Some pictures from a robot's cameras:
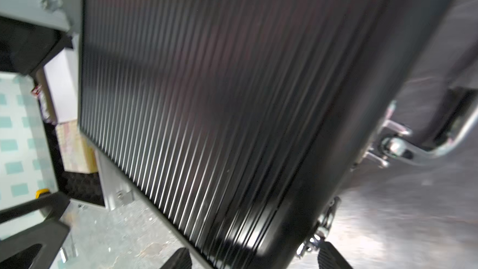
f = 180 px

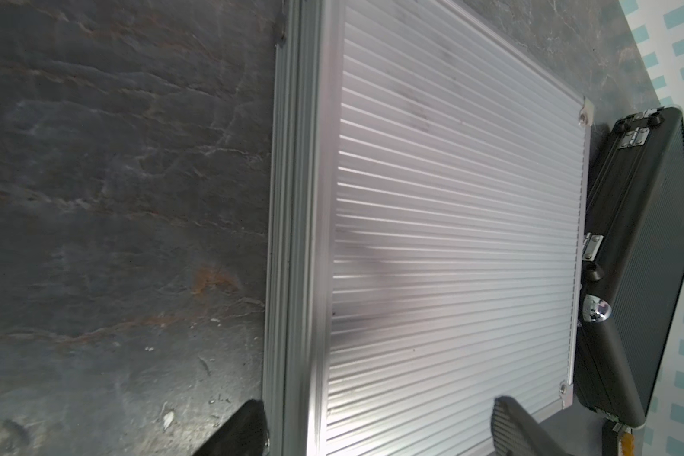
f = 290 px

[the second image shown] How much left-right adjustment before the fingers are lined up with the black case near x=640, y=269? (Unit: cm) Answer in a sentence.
The left/right gap between the gripper fingers and the black case near x=640, y=269 measures 24.9 centimeters right.
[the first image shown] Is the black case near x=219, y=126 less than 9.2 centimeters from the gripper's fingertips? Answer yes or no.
Yes.
